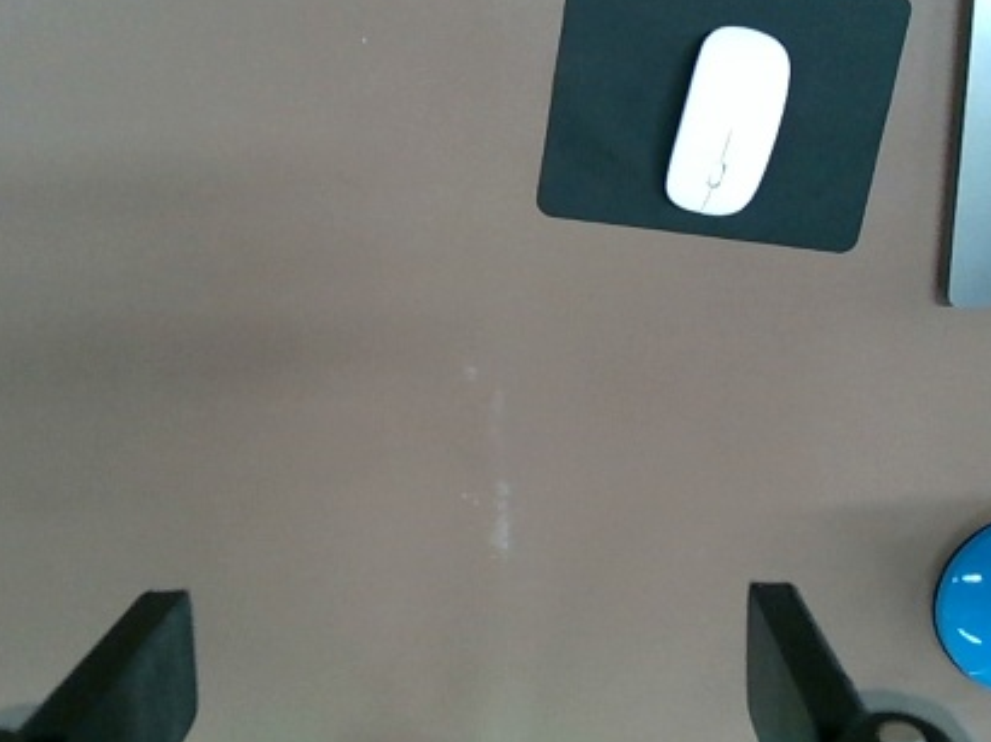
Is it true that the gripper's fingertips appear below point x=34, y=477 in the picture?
yes
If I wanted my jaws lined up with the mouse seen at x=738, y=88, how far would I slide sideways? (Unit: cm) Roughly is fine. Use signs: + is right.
13
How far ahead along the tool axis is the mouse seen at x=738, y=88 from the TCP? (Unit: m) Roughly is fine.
0.40
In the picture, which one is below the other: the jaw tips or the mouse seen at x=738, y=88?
the jaw tips
